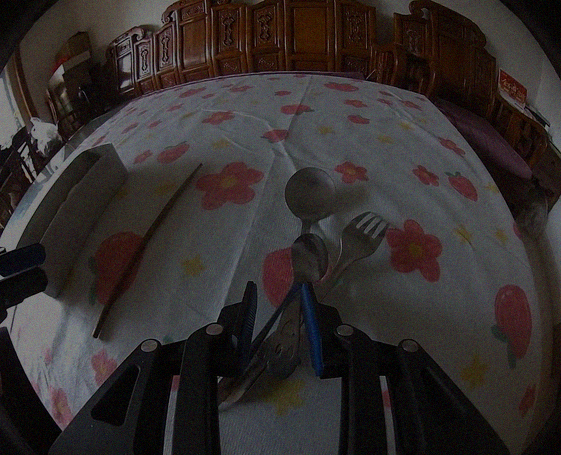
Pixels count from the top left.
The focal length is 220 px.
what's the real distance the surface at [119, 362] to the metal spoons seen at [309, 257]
16.5 centimetres
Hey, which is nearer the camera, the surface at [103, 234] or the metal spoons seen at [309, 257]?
the metal spoons seen at [309, 257]
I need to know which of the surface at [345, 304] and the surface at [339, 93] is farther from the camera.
the surface at [339, 93]
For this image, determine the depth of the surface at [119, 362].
10.7 centimetres
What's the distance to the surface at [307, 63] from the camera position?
87.0 centimetres
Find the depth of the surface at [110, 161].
19.5 centimetres
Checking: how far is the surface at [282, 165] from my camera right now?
21.3 centimetres
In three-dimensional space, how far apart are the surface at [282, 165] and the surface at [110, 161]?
21.6 centimetres
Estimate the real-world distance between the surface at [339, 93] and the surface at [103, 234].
45.7 centimetres
